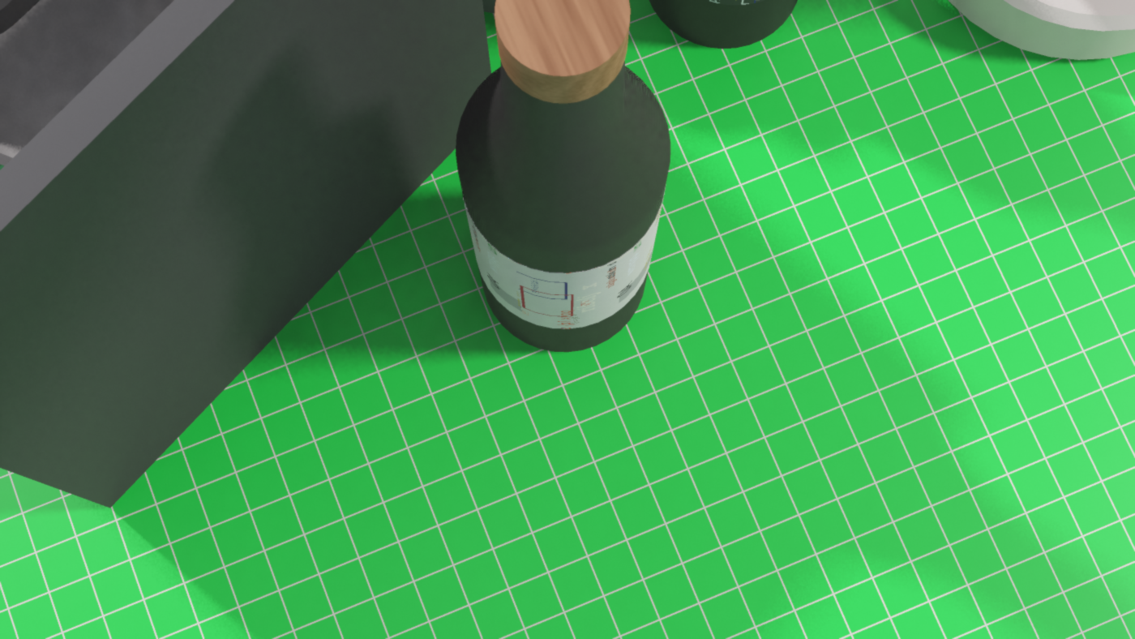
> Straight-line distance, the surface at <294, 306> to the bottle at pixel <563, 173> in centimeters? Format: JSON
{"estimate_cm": 18.8}
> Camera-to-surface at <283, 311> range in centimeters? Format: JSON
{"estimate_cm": 55.9}
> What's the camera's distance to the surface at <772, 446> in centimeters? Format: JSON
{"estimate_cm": 56.3}
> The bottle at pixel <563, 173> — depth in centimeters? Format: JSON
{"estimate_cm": 40.6}
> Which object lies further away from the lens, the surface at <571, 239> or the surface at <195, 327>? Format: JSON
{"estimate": "surface at <195, 327>"}
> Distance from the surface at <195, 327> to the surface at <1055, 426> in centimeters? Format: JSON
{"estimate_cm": 29.9}
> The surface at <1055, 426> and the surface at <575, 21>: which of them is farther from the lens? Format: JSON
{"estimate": "surface at <1055, 426>"}
